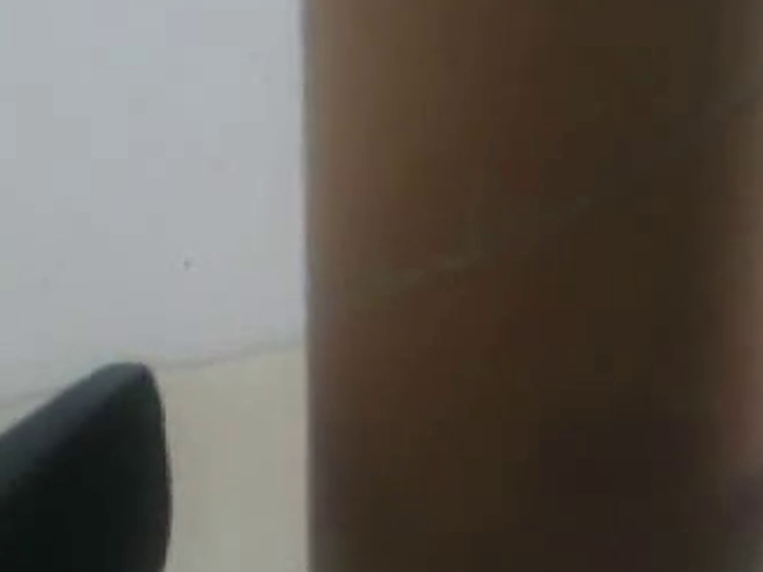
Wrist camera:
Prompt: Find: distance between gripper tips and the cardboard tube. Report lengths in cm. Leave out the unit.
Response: 2.6

